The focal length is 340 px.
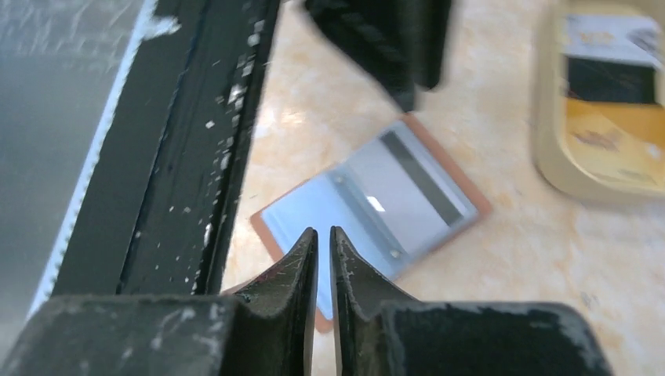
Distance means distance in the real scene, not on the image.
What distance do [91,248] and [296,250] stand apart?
233mm

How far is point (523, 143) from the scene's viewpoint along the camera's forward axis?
10.95 inches

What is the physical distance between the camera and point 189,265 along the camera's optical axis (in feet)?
0.855

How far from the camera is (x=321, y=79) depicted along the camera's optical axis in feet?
1.002

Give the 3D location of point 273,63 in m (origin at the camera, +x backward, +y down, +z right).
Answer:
(-0.313, -0.117, -0.055)

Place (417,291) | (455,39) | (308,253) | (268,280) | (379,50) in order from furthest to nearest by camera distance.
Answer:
(455,39), (417,291), (379,50), (308,253), (268,280)

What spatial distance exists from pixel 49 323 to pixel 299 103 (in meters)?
0.282

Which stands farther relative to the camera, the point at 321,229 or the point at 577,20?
the point at 577,20

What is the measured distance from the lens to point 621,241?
25.1cm

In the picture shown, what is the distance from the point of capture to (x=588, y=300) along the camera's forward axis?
24.1 centimetres

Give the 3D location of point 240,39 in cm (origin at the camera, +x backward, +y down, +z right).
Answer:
(-32.1, -14.4, -8.8)

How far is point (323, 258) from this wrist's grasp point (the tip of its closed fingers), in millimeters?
105

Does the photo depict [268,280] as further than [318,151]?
No

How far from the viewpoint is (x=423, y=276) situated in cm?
25.2

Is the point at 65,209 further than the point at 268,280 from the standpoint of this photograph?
Yes

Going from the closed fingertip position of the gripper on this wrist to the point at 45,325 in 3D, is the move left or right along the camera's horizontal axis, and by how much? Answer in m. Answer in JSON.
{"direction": "left", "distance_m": 0.023}

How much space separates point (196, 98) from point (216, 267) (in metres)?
0.152

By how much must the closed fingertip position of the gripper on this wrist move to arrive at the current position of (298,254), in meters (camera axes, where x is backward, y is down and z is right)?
(0.039, 0.000, -0.007)

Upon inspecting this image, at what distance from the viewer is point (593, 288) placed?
0.798ft

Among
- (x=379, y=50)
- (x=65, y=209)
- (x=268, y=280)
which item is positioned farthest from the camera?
(x=65, y=209)

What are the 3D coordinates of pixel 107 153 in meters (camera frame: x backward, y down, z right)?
(-0.286, -0.031, -0.193)

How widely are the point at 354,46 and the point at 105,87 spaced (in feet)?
0.818

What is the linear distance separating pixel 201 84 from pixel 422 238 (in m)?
0.234

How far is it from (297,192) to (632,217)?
25.7 centimetres

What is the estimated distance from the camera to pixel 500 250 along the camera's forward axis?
25.4 centimetres

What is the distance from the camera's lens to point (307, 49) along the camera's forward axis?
316mm

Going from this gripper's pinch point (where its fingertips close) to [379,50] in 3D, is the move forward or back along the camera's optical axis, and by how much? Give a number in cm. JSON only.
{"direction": "forward", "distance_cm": 3.3}
